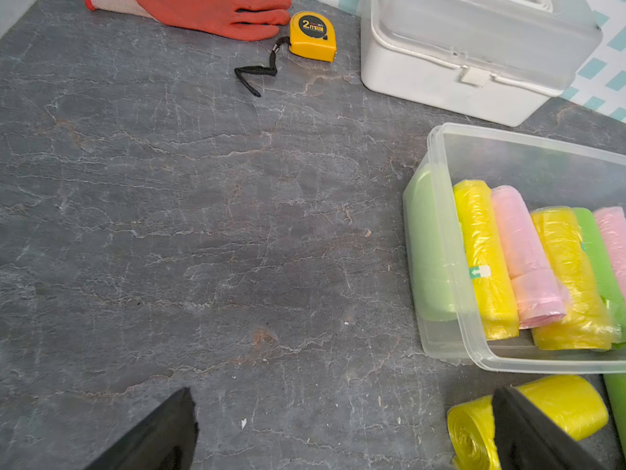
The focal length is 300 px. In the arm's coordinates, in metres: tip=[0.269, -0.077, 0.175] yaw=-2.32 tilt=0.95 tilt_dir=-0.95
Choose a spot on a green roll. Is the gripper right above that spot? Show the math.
Green roll: pixel (593, 242)
Going straight down, the gripper lands at: (285, 402)
Gap right in the image ~ 0.317 m
Gap up in the image ~ 0.143 m
Image right, in the arm's axes = (cos(yaw), sin(yaw)) = (cos(-2.32), sin(-2.32)) = (-0.681, -0.732)
Image up, in the arm's axes = (-sin(yaw), cos(yaw)) = (0.732, -0.681)
Move = gap right * image right + gap up * image up = 0.317 * (-0.681, -0.732) + 0.143 * (0.732, -0.681) = (-0.111, -0.329) m
New position = tip + move = (0.269, -0.077) + (-0.111, -0.329) = (0.158, -0.406) m
Length of the move = sqrt((-0.111)**2 + (-0.329)**2) = 0.347 m
Lined up (within 0.02 m)? 0.347 >= 0.02, so no
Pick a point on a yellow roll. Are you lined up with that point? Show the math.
Yellow roll: pixel (488, 269)
Going straight down, the gripper lands at: (285, 402)
Gap right in the image ~ 0.172 m
Gap up in the image ~ 0.101 m
Image right, in the arm's axes = (cos(yaw), sin(yaw)) = (cos(-2.32), sin(-2.32)) = (-0.681, -0.732)
Image up, in the arm's axes = (-sin(yaw), cos(yaw)) = (0.732, -0.681)
Move = gap right * image right + gap up * image up = 0.172 * (-0.681, -0.732) + 0.101 * (0.732, -0.681) = (-0.043, -0.195) m
New position = tip + move = (0.269, -0.077) + (-0.043, -0.195) = (0.226, -0.272) m
Length of the move = sqrt((-0.043)**2 + (-0.195)**2) = 0.200 m
Lined up (within 0.02 m)? 0.200 >= 0.02, so no
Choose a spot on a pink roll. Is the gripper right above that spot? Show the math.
Pink roll: pixel (608, 216)
Going straight down, the gripper lands at: (285, 402)
Gap right in the image ~ 0.362 m
Gap up in the image ~ 0.181 m
Image right, in the arm's axes = (cos(yaw), sin(yaw)) = (cos(-2.32), sin(-2.32)) = (-0.681, -0.732)
Image up, in the arm's axes = (-sin(yaw), cos(yaw)) = (0.732, -0.681)
Move = gap right * image right + gap up * image up = 0.362 * (-0.681, -0.732) + 0.181 * (0.732, -0.681) = (-0.114, -0.388) m
New position = tip + move = (0.269, -0.077) + (-0.114, -0.388) = (0.155, -0.465) m
Length of the move = sqrt((-0.114)**2 + (-0.388)**2) = 0.404 m
Lined up (within 0.02 m)? 0.404 >= 0.02, so no
